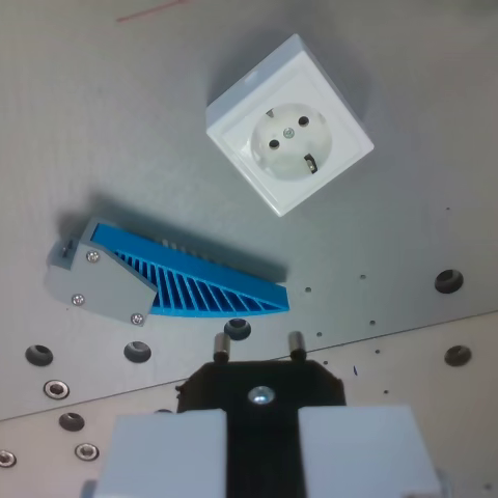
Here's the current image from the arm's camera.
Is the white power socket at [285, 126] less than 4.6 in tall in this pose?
yes
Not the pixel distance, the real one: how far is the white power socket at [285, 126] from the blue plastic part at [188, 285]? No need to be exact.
Somewhere around 4 in.
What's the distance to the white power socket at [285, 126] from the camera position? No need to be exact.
That's 13 in.
